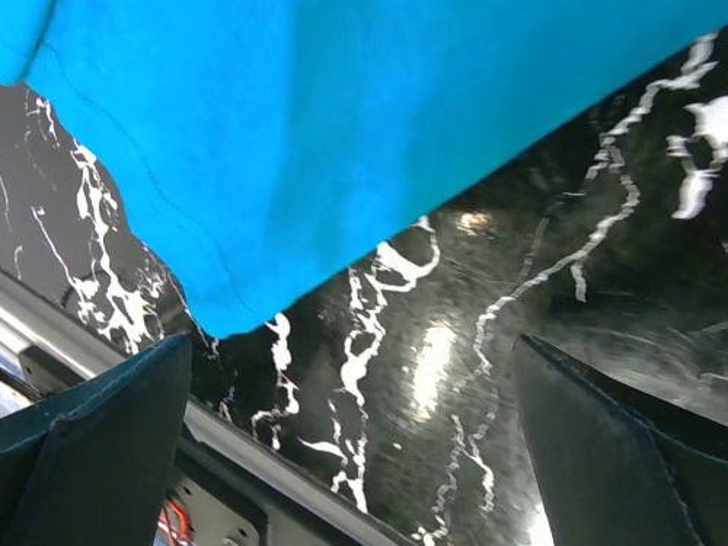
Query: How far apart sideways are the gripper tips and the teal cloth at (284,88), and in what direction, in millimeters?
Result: 18 mm to the left
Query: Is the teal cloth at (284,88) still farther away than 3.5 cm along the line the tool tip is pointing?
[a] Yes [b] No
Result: a
